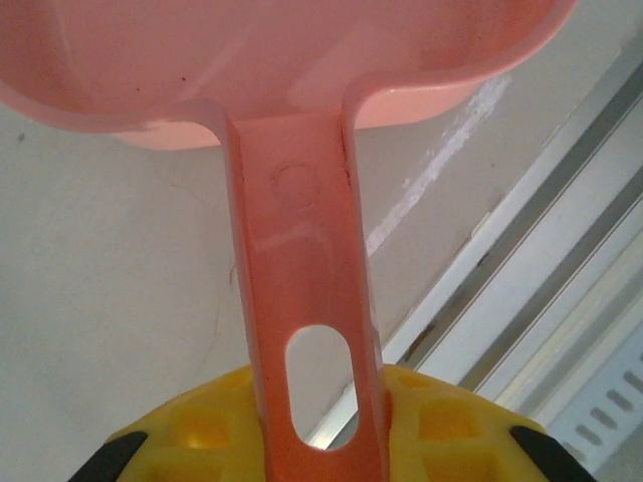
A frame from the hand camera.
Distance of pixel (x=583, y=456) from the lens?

185 millimeters

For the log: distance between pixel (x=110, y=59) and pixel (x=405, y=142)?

98 millimeters

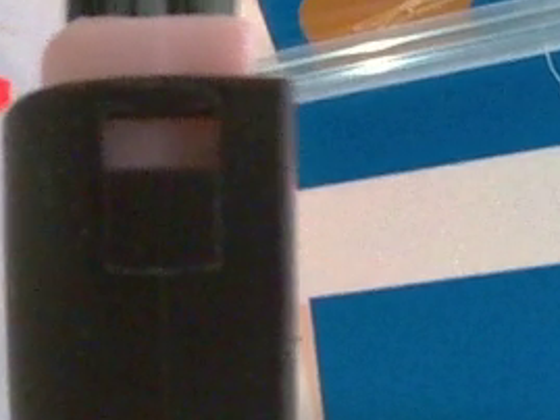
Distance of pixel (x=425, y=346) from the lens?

741 millimeters

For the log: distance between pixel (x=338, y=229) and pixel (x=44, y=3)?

357 millimeters

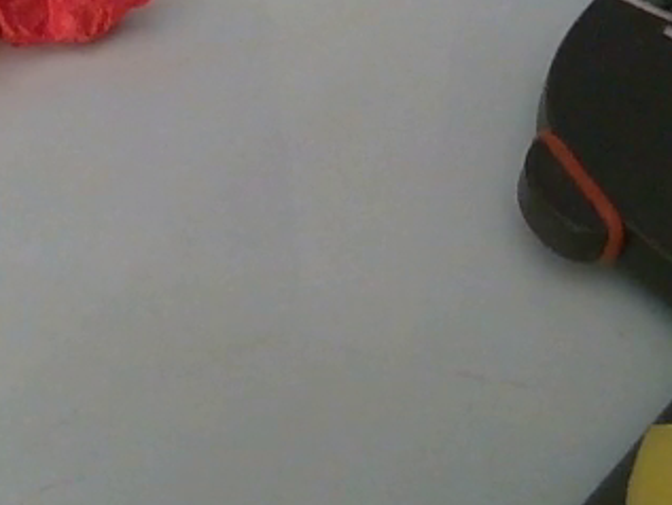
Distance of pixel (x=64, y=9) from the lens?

224 millimeters

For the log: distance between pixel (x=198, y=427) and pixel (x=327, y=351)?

31 millimeters

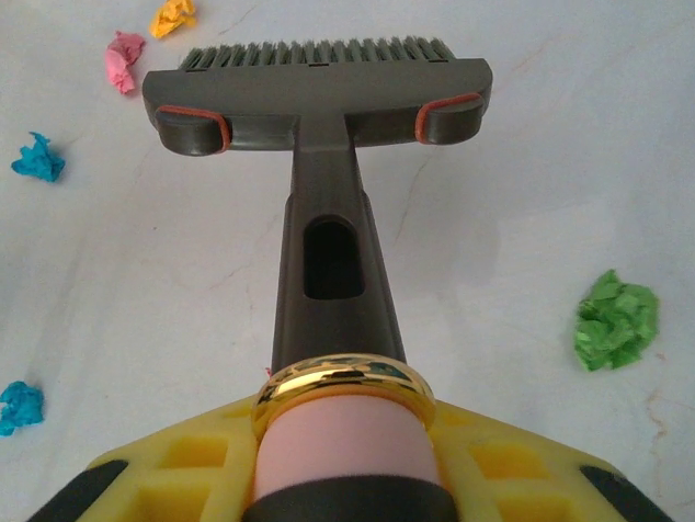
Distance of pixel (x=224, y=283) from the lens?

353 millimeters

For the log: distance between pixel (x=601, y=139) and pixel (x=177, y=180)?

343 millimeters

